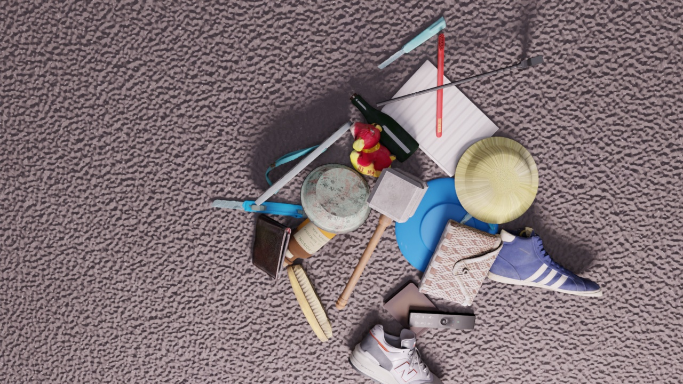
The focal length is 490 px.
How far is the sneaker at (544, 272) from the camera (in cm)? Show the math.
Edge pixels: (487, 273), (602, 293)
Real size across the line of sight ≈ 24.7 cm
Size in the image = √((602 − 487)² + (293 − 273)²) = 117 px
Distance = focal length × real size ÷ size in the image = 490 × 24.7 ÷ 117 = 103.4 cm
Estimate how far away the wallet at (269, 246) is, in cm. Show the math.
Edge pixels: (276, 220), (262, 270)
Real size across the line of sight ≈ 11.3 cm
Size in the image = √((276 − 262)² + (270 − 220)²) = 52 px
Distance = focal length × real size ÷ size in the image = 490 × 11.3 ÷ 52 = 106.5 cm
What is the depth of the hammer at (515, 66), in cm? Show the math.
Edge pixels: (378, 106), (543, 58)
Real size across the line of sight ≈ 34.6 cm
Size in the image = √((543 − 378)² + (106 − 58)²) = 172 px
Distance = focal length × real size ÷ size in the image = 490 × 34.6 ÷ 172 = 98.6 cm
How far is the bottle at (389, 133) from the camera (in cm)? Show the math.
Edge pixels: (352, 95), (411, 155)
Real size across the line of sight ≈ 17.7 cm
Size in the image = √((411 − 352)² + (155 − 95)²) = 84 px
Distance = focal length × real size ÷ size in the image = 490 × 17.7 ÷ 84 = 103.2 cm
